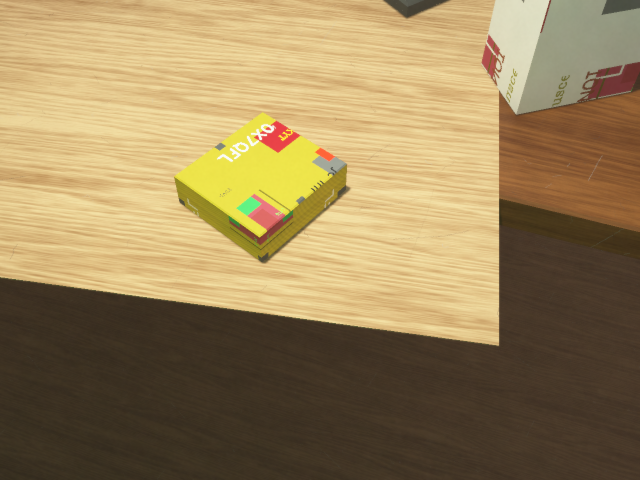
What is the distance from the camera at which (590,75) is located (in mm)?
516

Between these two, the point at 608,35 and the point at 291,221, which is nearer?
the point at 291,221

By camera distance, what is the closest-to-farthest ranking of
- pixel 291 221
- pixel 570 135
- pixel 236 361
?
pixel 291 221 → pixel 570 135 → pixel 236 361

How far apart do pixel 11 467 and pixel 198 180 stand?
30.68 inches

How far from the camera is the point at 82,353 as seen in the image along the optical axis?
1.147 metres

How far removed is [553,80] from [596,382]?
75.0 cm

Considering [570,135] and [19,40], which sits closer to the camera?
[570,135]

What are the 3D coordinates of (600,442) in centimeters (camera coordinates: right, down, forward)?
(41.5, 29.9, 106.2)

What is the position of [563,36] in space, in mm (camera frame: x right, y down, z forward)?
(162, -136, 479)

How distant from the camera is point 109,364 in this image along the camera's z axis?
1135 millimetres

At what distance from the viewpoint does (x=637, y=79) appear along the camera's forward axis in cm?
55.4

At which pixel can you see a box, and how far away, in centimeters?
(261,185), 44.4 centimeters

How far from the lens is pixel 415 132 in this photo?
51.3cm

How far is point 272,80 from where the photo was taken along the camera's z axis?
1.798ft

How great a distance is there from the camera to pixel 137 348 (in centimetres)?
115.4

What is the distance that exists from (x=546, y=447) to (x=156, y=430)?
576 millimetres

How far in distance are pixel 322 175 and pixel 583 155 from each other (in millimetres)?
190

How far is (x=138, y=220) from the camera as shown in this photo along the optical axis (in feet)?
1.508
